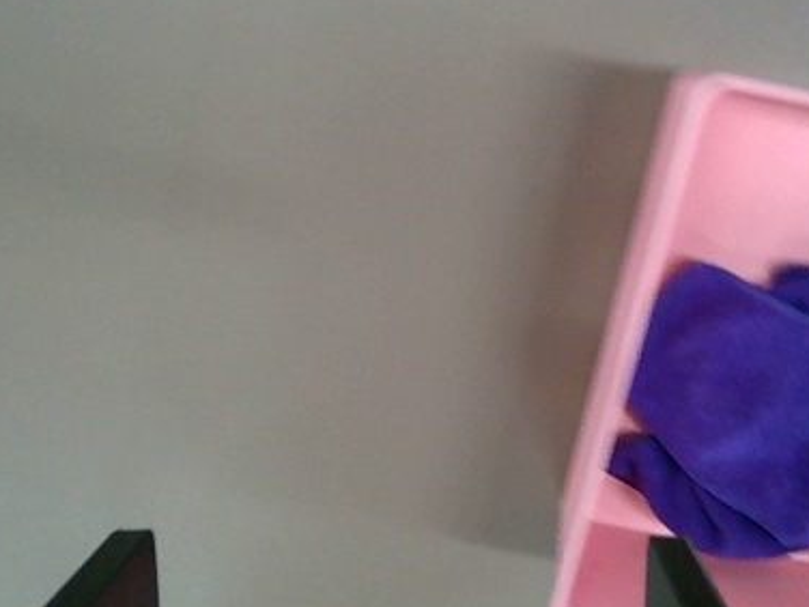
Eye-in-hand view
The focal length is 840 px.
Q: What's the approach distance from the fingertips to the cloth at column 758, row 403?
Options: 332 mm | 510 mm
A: 332 mm
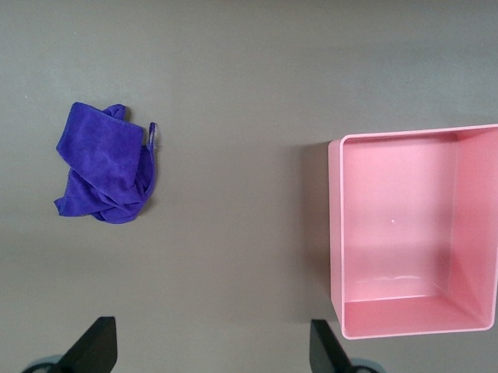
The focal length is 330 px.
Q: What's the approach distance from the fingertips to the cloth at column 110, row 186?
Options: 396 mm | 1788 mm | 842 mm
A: 396 mm
